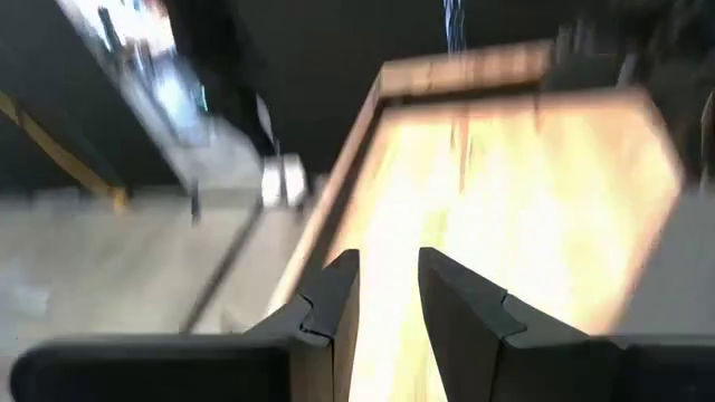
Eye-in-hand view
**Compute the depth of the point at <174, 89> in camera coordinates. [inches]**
~115.2 in

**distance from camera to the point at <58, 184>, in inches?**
~99.7 in

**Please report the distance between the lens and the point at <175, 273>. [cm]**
~181.7 cm

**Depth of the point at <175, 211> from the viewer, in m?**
~2.261 m

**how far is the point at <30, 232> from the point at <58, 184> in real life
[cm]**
~39.2 cm

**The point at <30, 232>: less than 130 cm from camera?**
No

